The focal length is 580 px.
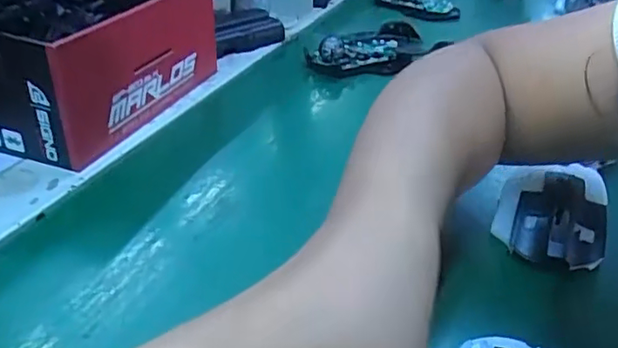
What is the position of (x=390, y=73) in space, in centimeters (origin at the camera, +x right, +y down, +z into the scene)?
(8.0, -9.7, 56.1)

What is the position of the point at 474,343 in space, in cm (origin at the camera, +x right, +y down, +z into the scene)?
(8.1, 8.2, 27.8)

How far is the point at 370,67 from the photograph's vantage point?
0.566m

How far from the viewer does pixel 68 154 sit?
1.347 ft

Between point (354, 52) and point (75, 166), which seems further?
point (354, 52)

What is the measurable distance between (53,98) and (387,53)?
12.53 inches

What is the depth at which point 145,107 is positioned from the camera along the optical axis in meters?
0.463

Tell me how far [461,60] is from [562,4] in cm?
50.3

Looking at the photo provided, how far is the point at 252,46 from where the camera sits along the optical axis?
1.958 feet

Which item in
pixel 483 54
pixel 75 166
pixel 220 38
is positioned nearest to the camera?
pixel 483 54

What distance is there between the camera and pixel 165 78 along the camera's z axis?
476mm

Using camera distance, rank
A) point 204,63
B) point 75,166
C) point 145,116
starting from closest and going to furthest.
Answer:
point 75,166, point 145,116, point 204,63

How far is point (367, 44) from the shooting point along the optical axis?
0.598 metres

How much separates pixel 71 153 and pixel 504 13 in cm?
63.0

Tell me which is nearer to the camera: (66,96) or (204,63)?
(66,96)

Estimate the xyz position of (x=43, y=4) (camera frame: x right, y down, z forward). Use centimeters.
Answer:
(-22.4, -14.5, 52.8)

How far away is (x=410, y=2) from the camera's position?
0.718 meters

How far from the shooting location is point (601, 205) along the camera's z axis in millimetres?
341

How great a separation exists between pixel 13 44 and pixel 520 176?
32.3 centimetres

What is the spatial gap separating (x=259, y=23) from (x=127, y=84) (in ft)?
0.652

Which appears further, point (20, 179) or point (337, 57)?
point (337, 57)

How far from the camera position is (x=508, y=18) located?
0.817 m

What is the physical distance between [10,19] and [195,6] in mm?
146
